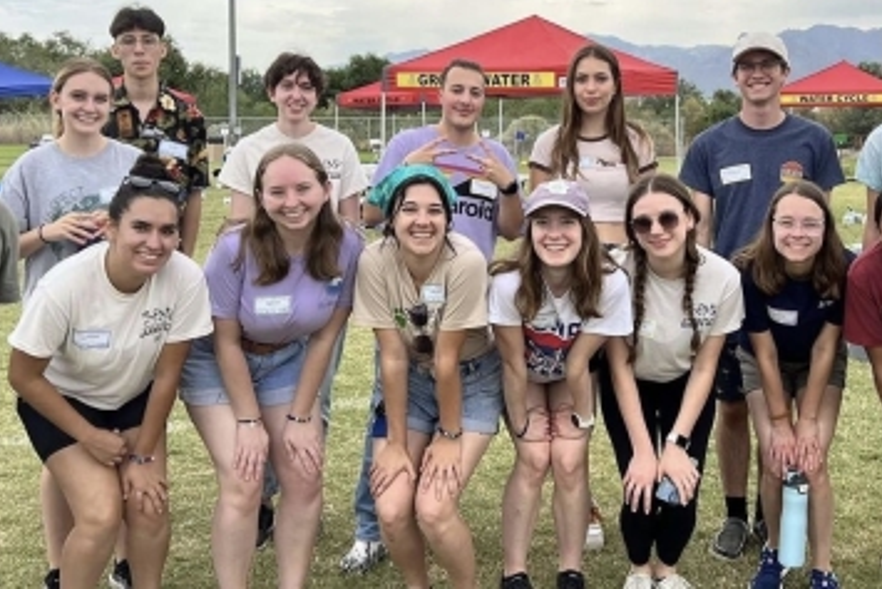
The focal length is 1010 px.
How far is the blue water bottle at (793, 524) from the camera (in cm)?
370.5
